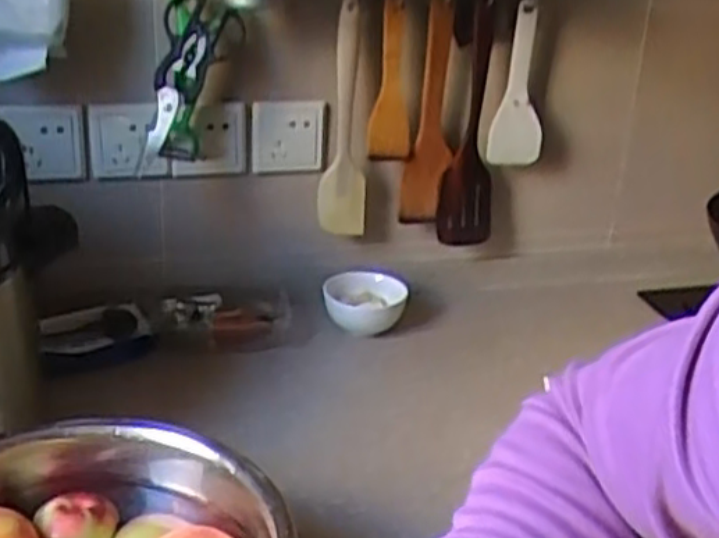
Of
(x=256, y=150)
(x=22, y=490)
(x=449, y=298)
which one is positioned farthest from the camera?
(x=449, y=298)

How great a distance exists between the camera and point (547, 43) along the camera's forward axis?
1.02 metres

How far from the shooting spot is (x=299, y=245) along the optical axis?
1082mm

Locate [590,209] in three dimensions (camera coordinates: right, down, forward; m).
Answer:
(0.307, -0.079, 1.168)

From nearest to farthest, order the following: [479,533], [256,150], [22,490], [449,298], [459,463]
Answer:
[479,533] → [22,490] → [459,463] → [256,150] → [449,298]

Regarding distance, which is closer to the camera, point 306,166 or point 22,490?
point 22,490

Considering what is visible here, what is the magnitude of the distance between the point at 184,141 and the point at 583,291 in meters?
0.56

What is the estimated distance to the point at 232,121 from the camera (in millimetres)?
1031

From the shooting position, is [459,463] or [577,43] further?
[577,43]

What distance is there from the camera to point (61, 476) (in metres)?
0.65

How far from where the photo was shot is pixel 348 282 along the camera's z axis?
1.05 m

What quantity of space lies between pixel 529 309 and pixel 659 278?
0.20 m

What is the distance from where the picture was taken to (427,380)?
3.249ft

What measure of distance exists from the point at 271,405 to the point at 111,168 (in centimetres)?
34.9

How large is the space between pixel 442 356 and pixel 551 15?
41.5 centimetres

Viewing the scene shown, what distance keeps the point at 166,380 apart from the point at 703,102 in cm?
77.8

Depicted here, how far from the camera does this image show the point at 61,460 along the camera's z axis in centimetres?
64.8

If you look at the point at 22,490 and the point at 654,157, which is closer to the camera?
the point at 22,490

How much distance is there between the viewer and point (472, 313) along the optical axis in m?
1.10

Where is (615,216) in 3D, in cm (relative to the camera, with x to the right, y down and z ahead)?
(34.5, -7.1, 118.8)

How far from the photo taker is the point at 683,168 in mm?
1188

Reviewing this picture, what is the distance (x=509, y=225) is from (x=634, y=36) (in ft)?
0.91

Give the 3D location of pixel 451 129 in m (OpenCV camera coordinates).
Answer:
(0.109, -0.165, 1.038)
